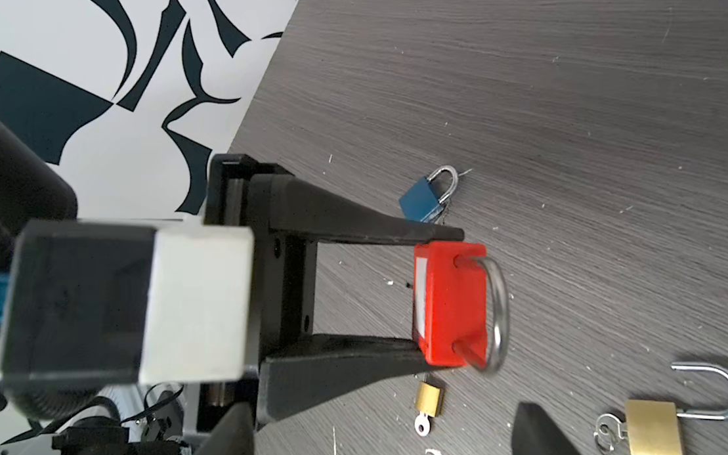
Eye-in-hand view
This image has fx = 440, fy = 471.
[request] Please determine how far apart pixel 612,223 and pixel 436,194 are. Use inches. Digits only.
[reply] 6.1
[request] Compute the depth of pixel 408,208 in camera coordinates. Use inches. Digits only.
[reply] 16.4
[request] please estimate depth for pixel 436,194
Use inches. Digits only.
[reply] 16.2
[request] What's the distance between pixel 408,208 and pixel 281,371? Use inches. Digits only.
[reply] 10.6
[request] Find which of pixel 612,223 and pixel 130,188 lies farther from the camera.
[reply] pixel 130,188
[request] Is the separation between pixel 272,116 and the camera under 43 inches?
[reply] Yes
